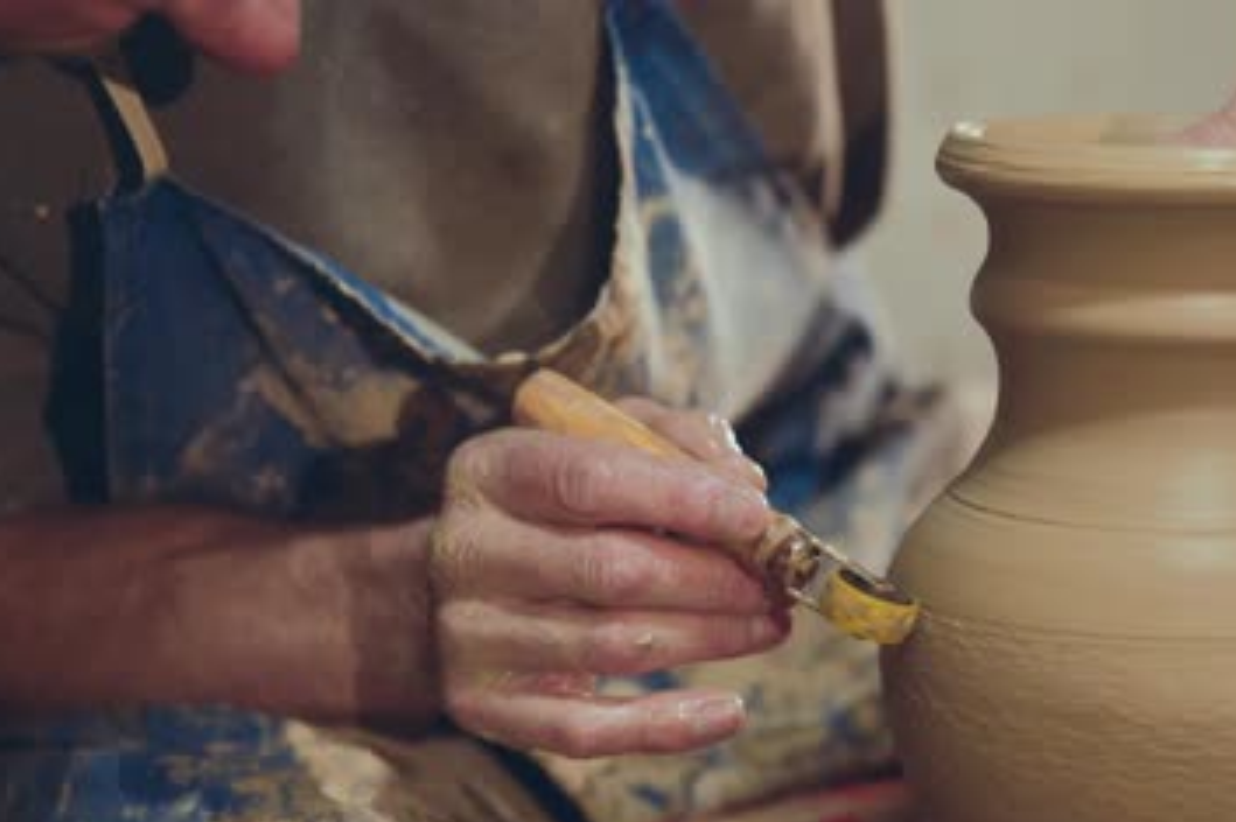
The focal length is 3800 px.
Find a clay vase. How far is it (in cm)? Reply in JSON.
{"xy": [1192, 596], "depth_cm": 119.5}
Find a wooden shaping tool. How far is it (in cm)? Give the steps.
Position in the image: (768, 550)
Endpoints: (526, 379), (912, 631)
Size in the image = sqrt((912 - 526)^2 + (631 - 379)^2) = 461 px
True size: about 15.0 cm
Distance = focal length * true size / size in the image = 3800 * 15.0 / 461 = 123.6 cm
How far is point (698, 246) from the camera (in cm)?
159.3
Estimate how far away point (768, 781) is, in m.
1.496
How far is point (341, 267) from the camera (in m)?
1.431
